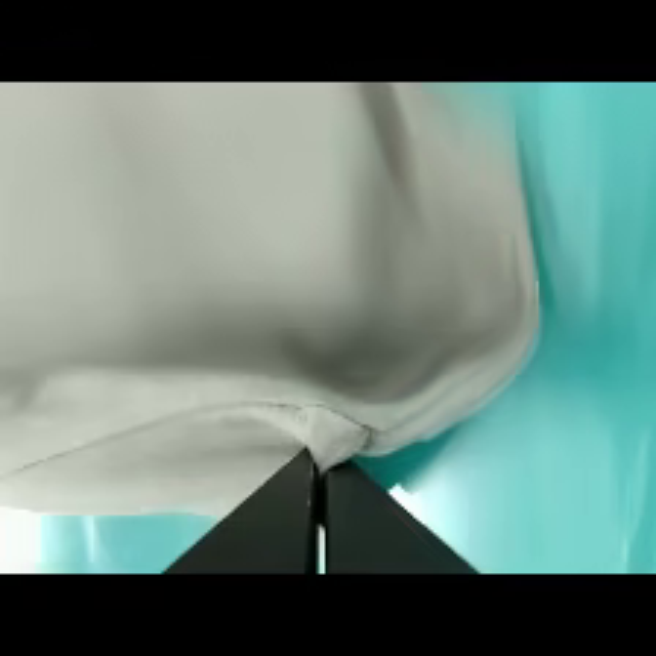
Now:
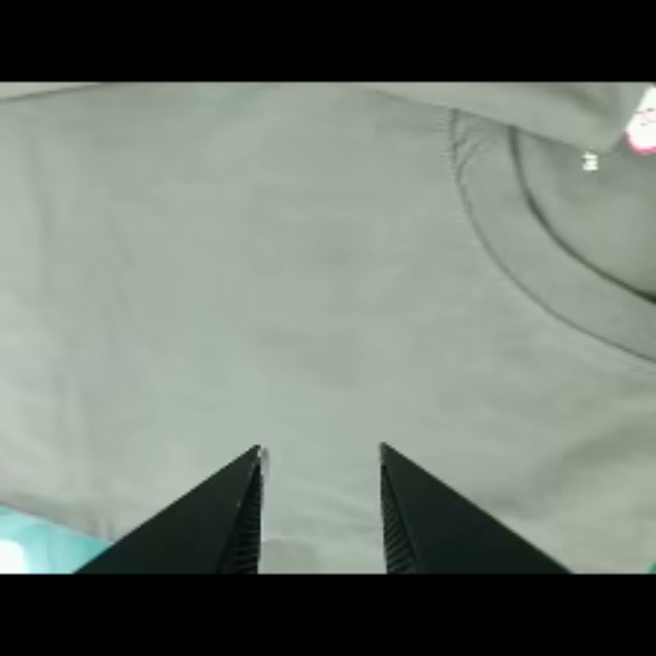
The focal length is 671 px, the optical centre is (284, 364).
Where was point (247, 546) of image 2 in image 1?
on the gripper
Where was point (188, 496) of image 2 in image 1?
on the gripper
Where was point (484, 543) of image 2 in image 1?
on the gripper
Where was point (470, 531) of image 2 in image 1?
on the gripper
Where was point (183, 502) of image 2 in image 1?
on the gripper
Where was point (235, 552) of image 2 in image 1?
on the gripper
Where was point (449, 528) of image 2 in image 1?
on the gripper
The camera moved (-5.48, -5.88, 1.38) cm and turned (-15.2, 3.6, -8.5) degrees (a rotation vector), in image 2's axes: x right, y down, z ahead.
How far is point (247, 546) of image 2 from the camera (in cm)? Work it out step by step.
Same point in image 1: it moves with the camera, so can't triangulate
Depth ≈ 14.4 cm
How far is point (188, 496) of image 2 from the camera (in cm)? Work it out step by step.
Same point in image 1: it moves with the camera, so can't triangulate
Depth ≈ 13.5 cm
